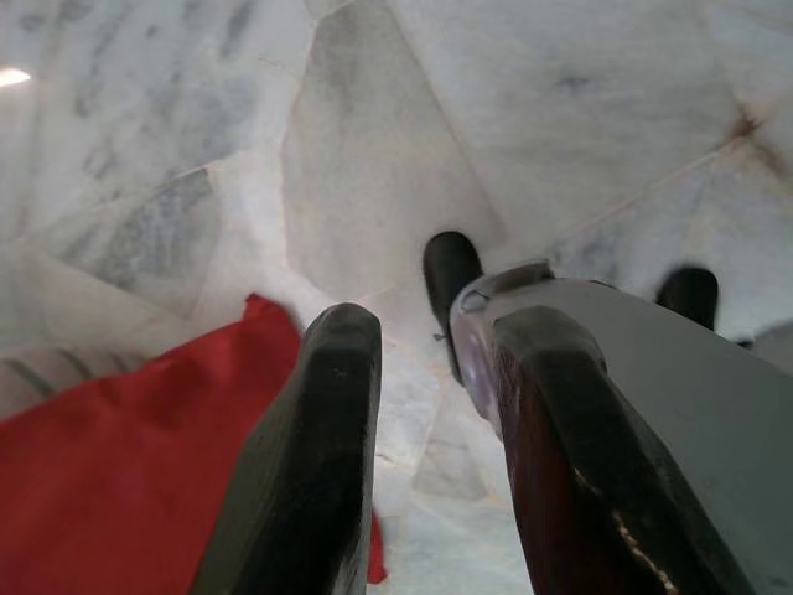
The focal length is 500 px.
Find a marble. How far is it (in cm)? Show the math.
Pixel: (378, 176)
Endpoints: (307, 68), (410, 274)
Size in the image = sqrt((410 - 307)**2 + (274 - 68)**2) = 230 px
Actual size ~ 28.2 cm
Depth = focal length * actual size / size in the image = 500 * 28.2 / 230 = 61.3 cm
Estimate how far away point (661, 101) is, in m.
0.603
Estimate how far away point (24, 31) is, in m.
0.623
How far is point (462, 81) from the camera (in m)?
0.607
